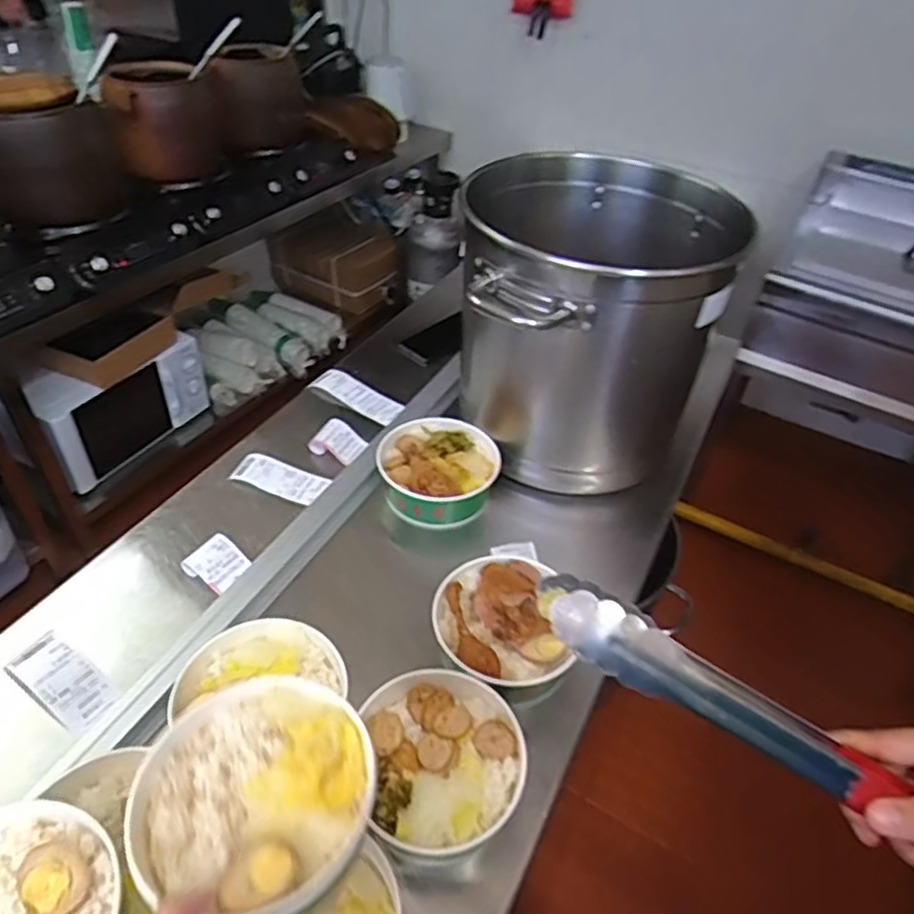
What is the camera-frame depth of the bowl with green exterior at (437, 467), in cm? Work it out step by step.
Edges: (376, 468), (501, 468)
Actual size parallel to the image plane ≈ 17.2 cm
Size in the image = 501 - 376 = 125 px
Focal length ≈ 670 px
Distance from the camera = focal length × actual size / size in the image = 670 × 17.2 / 125 = 92.2 cm
